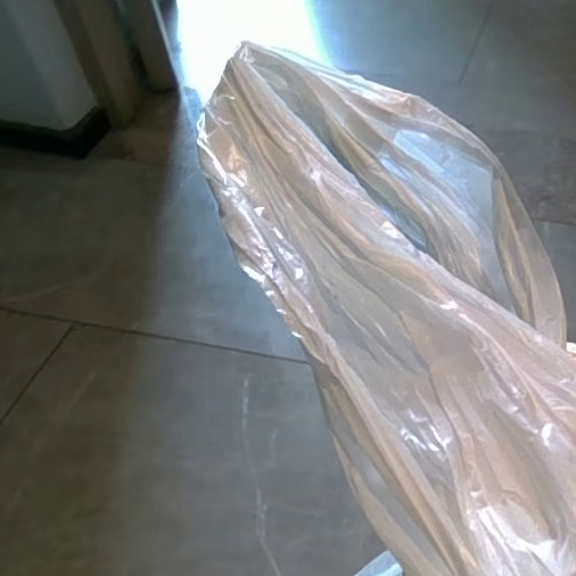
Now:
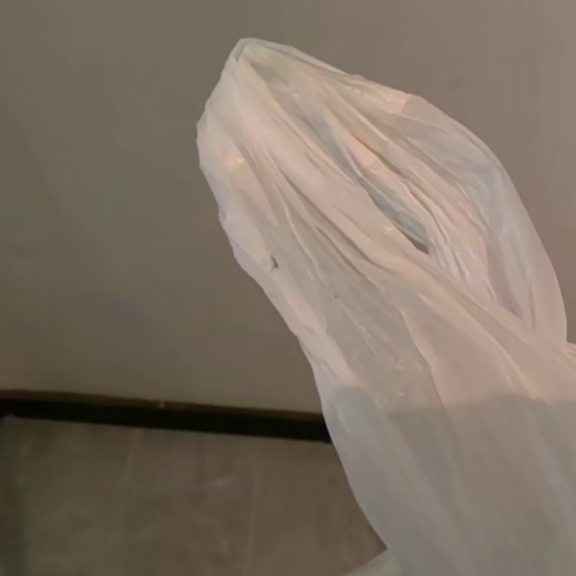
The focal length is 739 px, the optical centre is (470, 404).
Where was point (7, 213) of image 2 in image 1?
out of view
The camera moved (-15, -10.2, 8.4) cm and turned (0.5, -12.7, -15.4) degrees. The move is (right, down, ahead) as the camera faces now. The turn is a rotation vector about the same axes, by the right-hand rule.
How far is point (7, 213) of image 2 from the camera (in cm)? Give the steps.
In image 1: out of view, so can't triangulate
Estimated depth ≈ 66.8 cm
